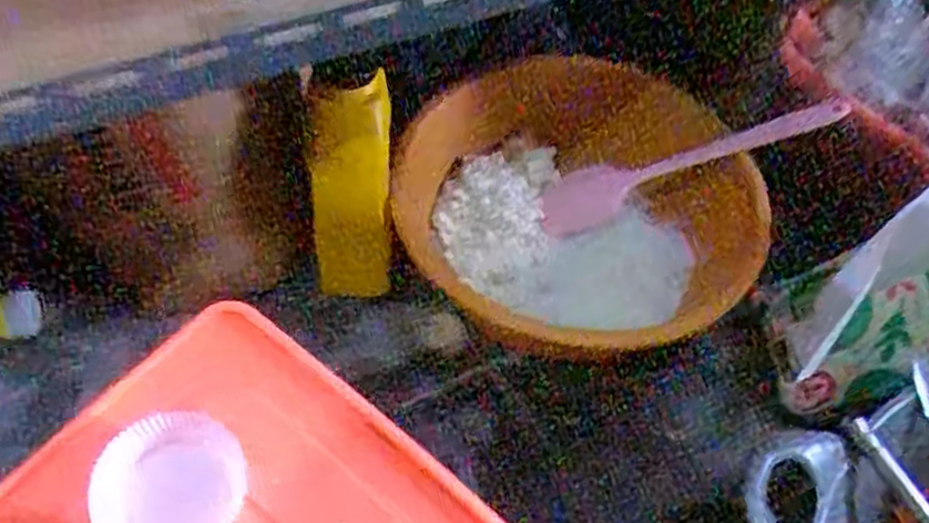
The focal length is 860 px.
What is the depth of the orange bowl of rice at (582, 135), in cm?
70.1
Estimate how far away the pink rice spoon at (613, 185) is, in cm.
71.8
